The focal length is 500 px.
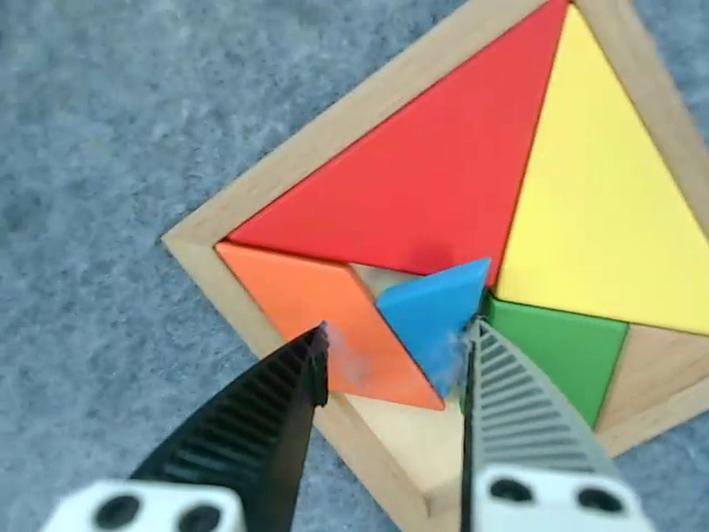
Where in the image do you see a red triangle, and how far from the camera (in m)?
[432, 176], 0.116 m

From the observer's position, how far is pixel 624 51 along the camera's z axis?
0.106 m

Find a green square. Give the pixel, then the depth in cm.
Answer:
[559, 343], 12.4 cm

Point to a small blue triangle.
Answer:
[432, 310]

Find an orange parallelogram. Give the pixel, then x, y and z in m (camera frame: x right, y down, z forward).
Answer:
(298, 295), at (-0.014, 0.008, 0.126)

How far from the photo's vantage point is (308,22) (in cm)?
11.6

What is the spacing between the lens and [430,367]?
0.129 metres

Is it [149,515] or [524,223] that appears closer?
[149,515]

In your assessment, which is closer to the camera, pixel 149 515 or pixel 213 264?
pixel 149 515

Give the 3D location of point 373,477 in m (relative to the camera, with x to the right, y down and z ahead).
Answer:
(0.005, 0.059, 0.140)

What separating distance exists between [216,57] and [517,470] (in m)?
0.108

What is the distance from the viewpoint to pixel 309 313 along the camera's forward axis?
12.8cm

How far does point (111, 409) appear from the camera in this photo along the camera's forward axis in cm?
14.7

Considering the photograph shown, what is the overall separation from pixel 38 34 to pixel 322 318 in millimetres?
98

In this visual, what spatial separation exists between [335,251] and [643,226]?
0.234ft

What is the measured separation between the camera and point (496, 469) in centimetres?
7.9

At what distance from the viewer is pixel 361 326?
0.128 m

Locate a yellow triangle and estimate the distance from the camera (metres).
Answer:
[598,223], 0.115 metres

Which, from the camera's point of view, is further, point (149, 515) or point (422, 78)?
point (422, 78)

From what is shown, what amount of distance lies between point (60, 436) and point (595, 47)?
0.176m

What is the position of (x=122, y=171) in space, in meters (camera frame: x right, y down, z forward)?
(-0.060, -0.024, 0.129)

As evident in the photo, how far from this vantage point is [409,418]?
141 mm
